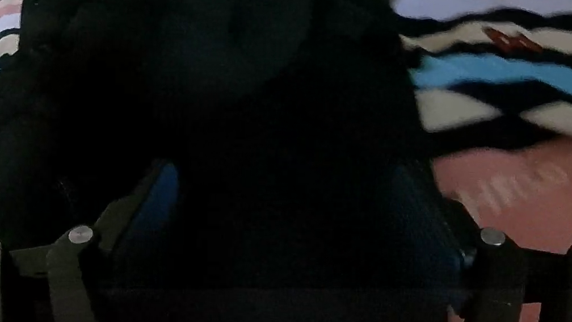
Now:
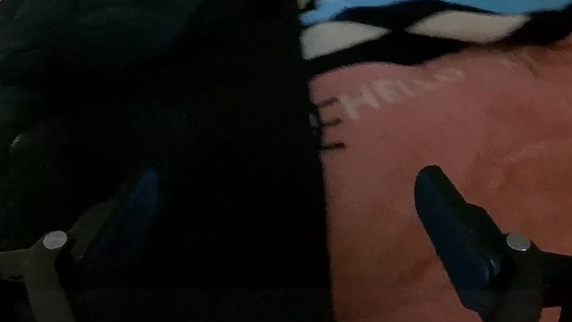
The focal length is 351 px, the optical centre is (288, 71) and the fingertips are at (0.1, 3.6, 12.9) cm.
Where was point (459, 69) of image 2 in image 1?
[561, 168]
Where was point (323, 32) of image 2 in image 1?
[437, 101]
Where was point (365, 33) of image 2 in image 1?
[478, 110]
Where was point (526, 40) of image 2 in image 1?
out of view
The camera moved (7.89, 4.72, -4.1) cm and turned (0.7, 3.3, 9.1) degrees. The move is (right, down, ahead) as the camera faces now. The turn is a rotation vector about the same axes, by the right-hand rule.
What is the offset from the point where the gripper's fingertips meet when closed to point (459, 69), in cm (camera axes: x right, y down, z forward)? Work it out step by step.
Match in image 1: (561, 168)
Lens distortion: too large to triangulate
Estimated depth: about 26.7 cm
Right of the camera: about 14.2 cm
Down from the camera: about -0.2 cm
From the fingertips = (right, down, depth) - fingertips = (14.2, -0.2, 26.7) - (0.1, 3.6, 12.9) = (14.1, -3.8, 13.8) cm
Between the fingers? no
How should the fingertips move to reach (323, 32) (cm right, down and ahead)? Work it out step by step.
Match in image 1: (437, 101)
Lens distortion: too large to triangulate
Estimated depth: about 32.7 cm
Right of the camera = (x - centre x) * depth / focal length = (323 - 288) * 32.7 / 351 = 3.3 cm
Down from the camera = (y - centre y) * depth / focal length = (32 - 71) * 32.7 / 351 = -3.6 cm
From the fingertips = (right, down, depth) - fingertips = (3.3, -3.6, 32.7) - (0.1, 3.6, 12.9) = (3.2, -7.2, 19.8) cm
Between the fingers? no
